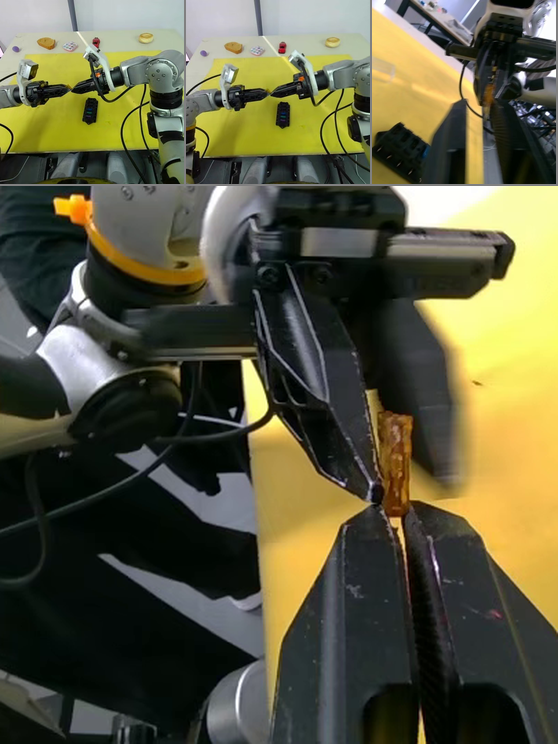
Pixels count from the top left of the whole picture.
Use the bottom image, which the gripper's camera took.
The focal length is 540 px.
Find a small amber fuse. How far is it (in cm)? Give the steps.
Pixel: (394, 466)
Opposite edges: (395, 413), (395, 517)
Span in pixels = 517 − 413 = 104 px
Real span ≈ 2.0 cm
Distance from the camera = focal length × real span ÷ span in pixels = 540 × 2.0 ÷ 104 = 10.4 cm
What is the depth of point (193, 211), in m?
0.210
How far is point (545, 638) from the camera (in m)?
0.066
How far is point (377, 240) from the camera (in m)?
0.140
